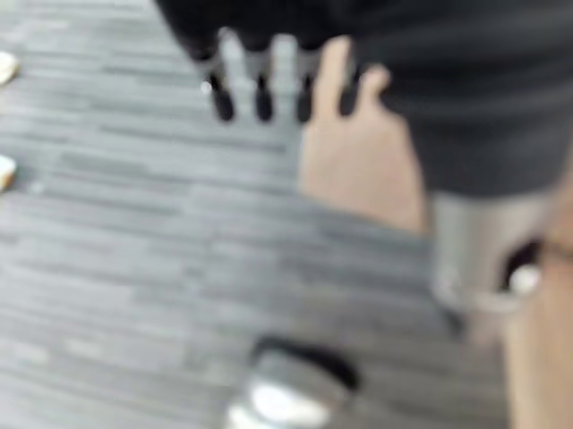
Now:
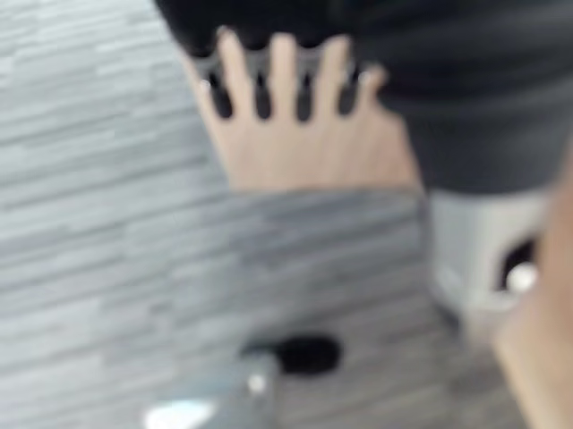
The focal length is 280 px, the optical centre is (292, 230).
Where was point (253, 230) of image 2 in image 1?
[302, 237]
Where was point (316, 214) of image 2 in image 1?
[369, 247]
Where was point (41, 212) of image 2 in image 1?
[129, 144]
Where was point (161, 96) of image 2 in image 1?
hidden
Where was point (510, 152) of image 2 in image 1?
on the gripper
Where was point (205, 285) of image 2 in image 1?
[239, 270]
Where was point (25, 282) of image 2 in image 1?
[95, 202]
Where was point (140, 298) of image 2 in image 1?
[180, 257]
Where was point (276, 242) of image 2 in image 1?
[318, 258]
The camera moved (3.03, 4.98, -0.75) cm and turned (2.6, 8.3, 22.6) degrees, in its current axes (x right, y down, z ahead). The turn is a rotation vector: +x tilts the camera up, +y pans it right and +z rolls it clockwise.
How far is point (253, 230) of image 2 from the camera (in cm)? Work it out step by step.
Same point in image 1: (302, 237)
Lens distortion: small
With the camera's turn undone = (302, 237) rotated by (-2.6, -8.3, -22.6) degrees = (267, 253)
Parallax in y = 253 - 230 = 23 px
Pixels from centre = 253 - 230 = 23 px
Depth = (focal length * move down - pixels from centre * move ahead) / parallax = (280 * 4.98 - 23 * (-0.75)) / 23 = (1394.4 - (-17.25)) / 23 = 1411.65 / 23 = 61.4 cm
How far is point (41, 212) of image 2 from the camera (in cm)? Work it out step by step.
Same point in image 1: (129, 144)
Lens distortion: small
With the camera's turn undone = (129, 144) rotated by (-2.6, -8.3, -22.6) degrees = (51, 233)
Parallax in y = 233 - 212 = 21 px
Pixels from centre = 233 - 230 = 3 px
Depth = (focal length * move down - pixels from centre * move ahead) / parallax = (280 * 4.98 - 3 * (-0.75)) / 21 = (1394.4 - (-2.25)) / 21 = 1396.65 / 21 = 66.5 cm
